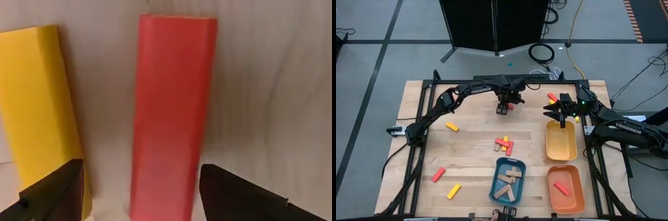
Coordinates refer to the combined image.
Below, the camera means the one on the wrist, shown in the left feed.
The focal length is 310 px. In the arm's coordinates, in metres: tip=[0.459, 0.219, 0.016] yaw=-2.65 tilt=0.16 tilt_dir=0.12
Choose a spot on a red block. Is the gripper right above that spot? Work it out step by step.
Red block: pixel (172, 117)
Going straight down, the gripper lands at: (150, 178)
Offset right in the image ≈ 0.006 m
Offset up in the image ≈ 0.023 m
Image right, in the arm's axes = (cos(yaw), sin(yaw)) = (cos(-2.65), sin(-2.65)) = (-0.882, -0.472)
Image up, in the arm's axes = (-sin(yaw), cos(yaw)) = (0.472, -0.882)
Move = offset right * image right + offset up * image up = 0.006 * (-0.882, -0.472) + 0.023 * (0.472, -0.882) = (0.006, -0.023) m
Goal = tip + move = (0.459, 0.219) + (0.006, -0.023) = (0.465, 0.196) m
Distance to move = sqrt(0.006^2 + (-0.023)^2) = 0.024 m
Lined up (within 0.02 m)? 0.024 >= 0.02, so no
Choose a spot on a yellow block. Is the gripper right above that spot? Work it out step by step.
Yellow block: pixel (36, 102)
Going straight down, the gripper lands at: (150, 178)
Offset right in the image ≈ -0.039 m
Offset up in the image ≈ 0.027 m
Image right, in the arm's axes = (cos(yaw), sin(yaw)) = (cos(-2.65), sin(-2.65)) = (-0.882, -0.472)
Image up, in the arm's axes = (-sin(yaw), cos(yaw)) = (0.472, -0.882)
Move = offset right * image right + offset up * image up = -0.039 * (-0.882, -0.472) + 0.027 * (0.472, -0.882) = (0.047, -0.005) m
Goal = tip + move = (0.459, 0.219) + (0.047, -0.005) = (0.506, 0.214) m
Distance to move = sqrt(0.047^2 + (-0.005)^2) = 0.047 m
Lined up (within 0.02 m)? 0.047 >= 0.02, so no
